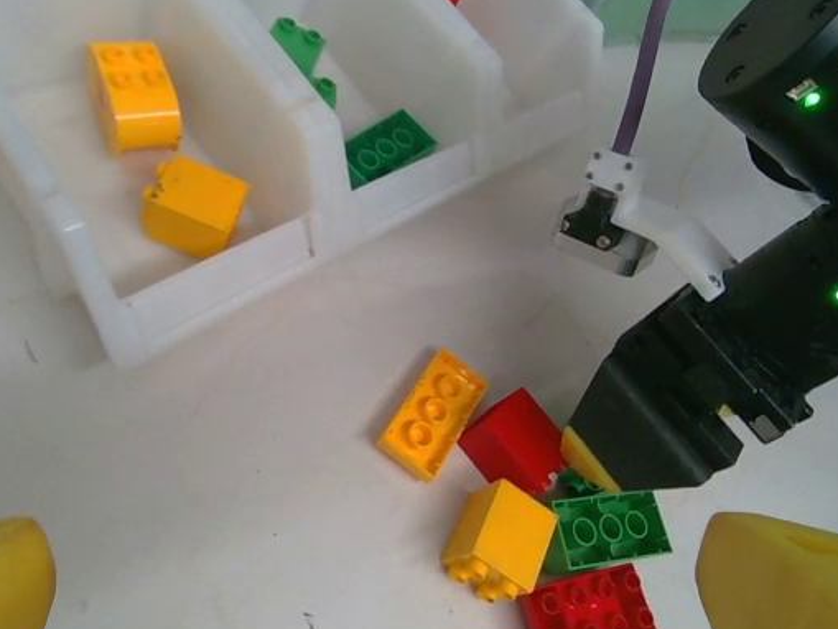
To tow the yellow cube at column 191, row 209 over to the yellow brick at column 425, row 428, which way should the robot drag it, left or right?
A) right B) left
A
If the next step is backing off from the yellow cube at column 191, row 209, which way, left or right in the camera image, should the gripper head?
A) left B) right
B
